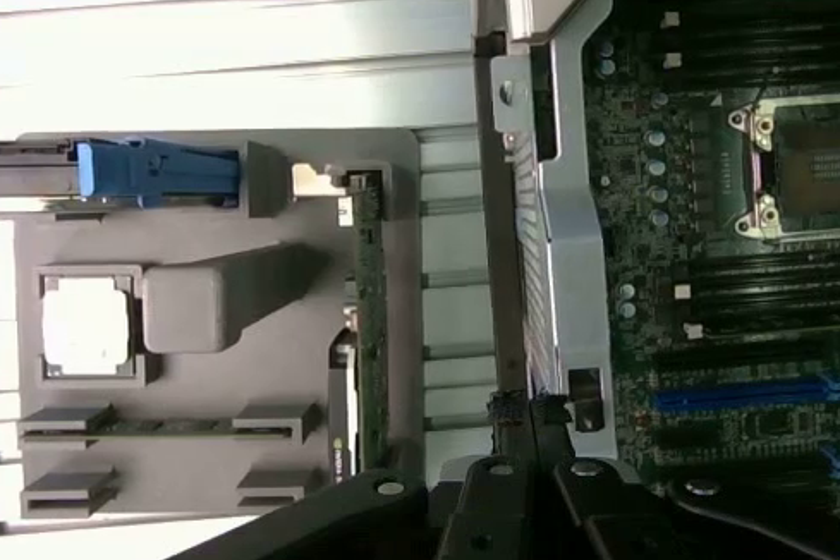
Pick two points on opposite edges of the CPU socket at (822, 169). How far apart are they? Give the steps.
Actual size ≈ 7.4 cm
Endpoints: (818, 97), (826, 237)
Apparent size = √((826 - 818)² + (237 - 97)²) = 140 px
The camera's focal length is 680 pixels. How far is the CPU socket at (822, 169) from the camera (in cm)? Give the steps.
Distance from the camera = focal length · actual size / apparent size = 680 · 7.4 / 140 = 35.9 cm
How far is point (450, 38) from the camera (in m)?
0.366
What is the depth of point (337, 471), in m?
0.296
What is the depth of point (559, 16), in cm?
20.4
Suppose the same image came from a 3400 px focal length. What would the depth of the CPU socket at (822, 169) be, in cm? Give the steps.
Distance from the camera = focal length · actual size / apparent size = 3400 · 7.4 / 140 = 179.7 cm
